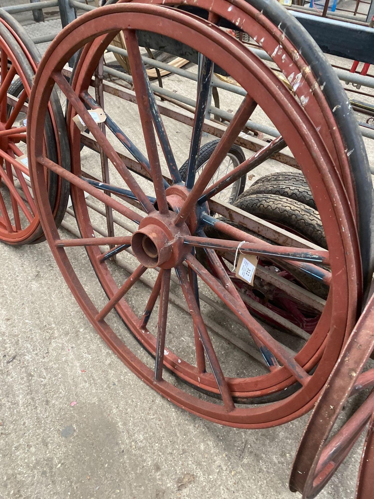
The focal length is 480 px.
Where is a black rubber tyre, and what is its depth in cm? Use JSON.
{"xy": [286, 215], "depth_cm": 158.9}
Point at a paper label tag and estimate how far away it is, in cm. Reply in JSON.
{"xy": [93, 115], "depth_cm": 155.0}
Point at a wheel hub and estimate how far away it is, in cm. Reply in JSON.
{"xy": [160, 241], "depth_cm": 138.9}
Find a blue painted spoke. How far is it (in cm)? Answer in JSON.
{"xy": [198, 118], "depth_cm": 134.0}
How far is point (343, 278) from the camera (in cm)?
108.3
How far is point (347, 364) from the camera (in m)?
0.97
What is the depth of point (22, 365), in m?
1.90
